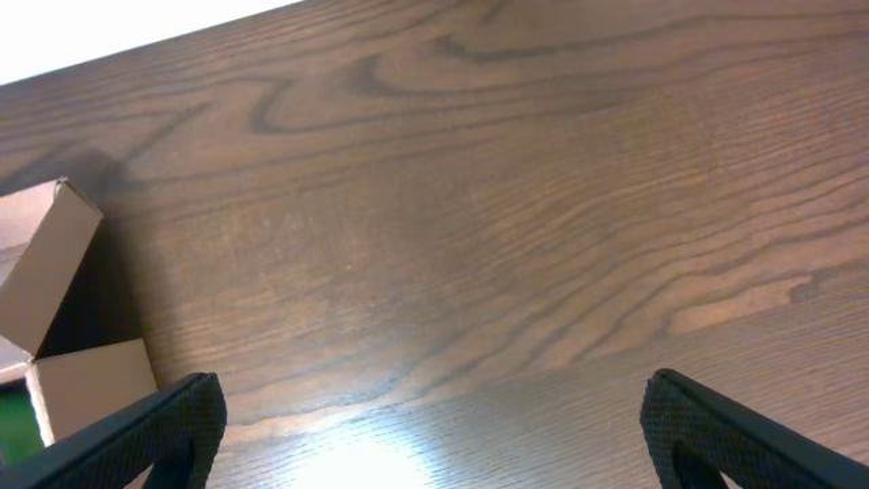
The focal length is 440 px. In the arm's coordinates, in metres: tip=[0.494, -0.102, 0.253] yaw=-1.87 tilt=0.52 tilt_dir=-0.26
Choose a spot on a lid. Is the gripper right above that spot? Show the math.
Lid: at (49, 218)
Going straight down, the gripper lands at: (439, 316)
Gap right in the image: about -0.275 m
Gap up in the image: about 0.070 m
Image right, in the arm's axes = (cos(yaw), sin(yaw)) = (cos(-1.87), sin(-1.87)) = (-0.295, -0.956)
Image up, in the arm's axes = (-sin(yaw), cos(yaw)) = (0.956, -0.295)
Move = gap right * image right + gap up * image up = -0.275 * (-0.295, -0.956) + 0.070 * (0.956, -0.295) = (0.148, 0.242) m
Goal = tip + move = (0.494, -0.102) + (0.148, 0.242) = (0.642, 0.140) m
Length of the move = sqrt(0.148^2 + 0.242^2) = 0.284 m
Lined up (within 0.02 m)? 0.284 >= 0.02, so no
